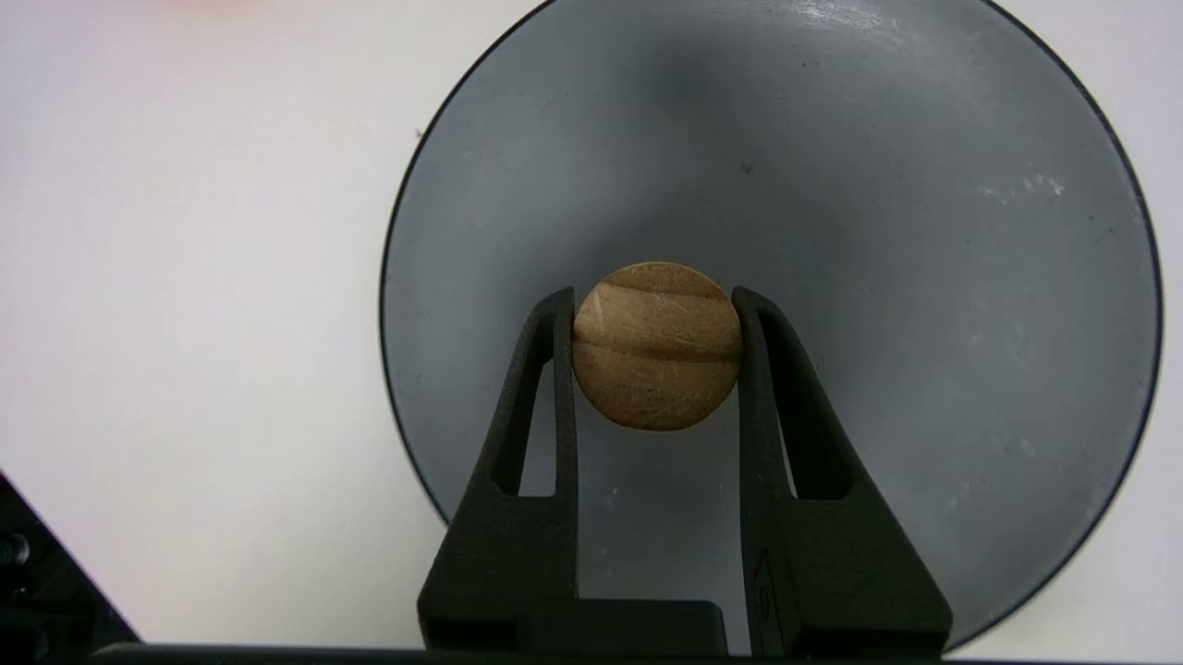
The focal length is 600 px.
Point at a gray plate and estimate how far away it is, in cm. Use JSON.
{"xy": [969, 324], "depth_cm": 19.2}
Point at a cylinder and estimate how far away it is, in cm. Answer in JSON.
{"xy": [657, 346], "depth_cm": 13.3}
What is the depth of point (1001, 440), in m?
0.184
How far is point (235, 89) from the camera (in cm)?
22.4
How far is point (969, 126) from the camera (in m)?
0.195
